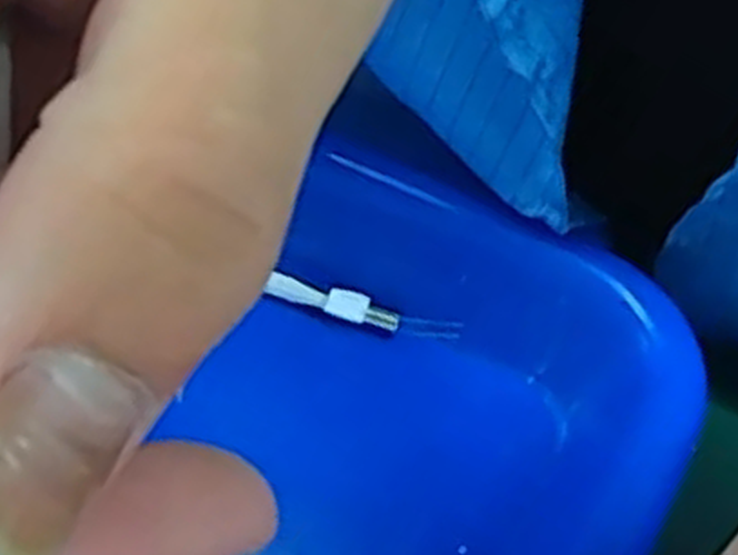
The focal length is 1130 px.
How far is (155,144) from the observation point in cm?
8.0

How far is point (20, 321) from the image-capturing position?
0.077 m

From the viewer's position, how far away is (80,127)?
82mm

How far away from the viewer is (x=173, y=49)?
0.277 feet

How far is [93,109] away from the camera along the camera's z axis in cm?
8.3

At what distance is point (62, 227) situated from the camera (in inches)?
3.11

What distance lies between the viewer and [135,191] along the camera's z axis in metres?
0.079

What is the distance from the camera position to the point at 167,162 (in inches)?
3.13

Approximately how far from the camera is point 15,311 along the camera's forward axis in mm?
77
